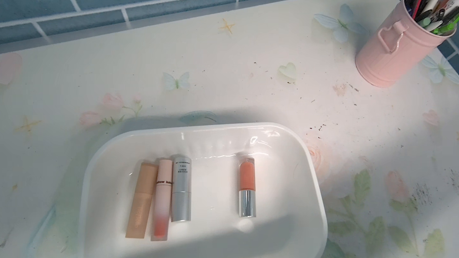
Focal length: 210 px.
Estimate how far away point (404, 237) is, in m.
0.325
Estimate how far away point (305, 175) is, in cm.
27.2
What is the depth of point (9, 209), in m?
0.244
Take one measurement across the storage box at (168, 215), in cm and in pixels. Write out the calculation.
Actual size: about 24.7 cm
Edges: (78, 235), (317, 183)
Size in pixels = sqrt((317 - 78)^2 + (235 - 183)^2) = 245 px
